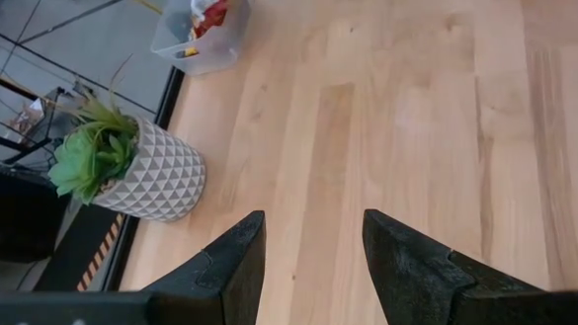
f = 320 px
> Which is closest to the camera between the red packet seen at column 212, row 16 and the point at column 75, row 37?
The red packet seen at column 212, row 16
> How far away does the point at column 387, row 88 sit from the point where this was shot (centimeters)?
About 40.3 cm
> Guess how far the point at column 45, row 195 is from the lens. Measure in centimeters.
About 212.4 cm
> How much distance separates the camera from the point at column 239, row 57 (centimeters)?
About 56.5 cm
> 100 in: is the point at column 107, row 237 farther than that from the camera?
No
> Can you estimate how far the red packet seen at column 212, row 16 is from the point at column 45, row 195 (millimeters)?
About 2264 mm
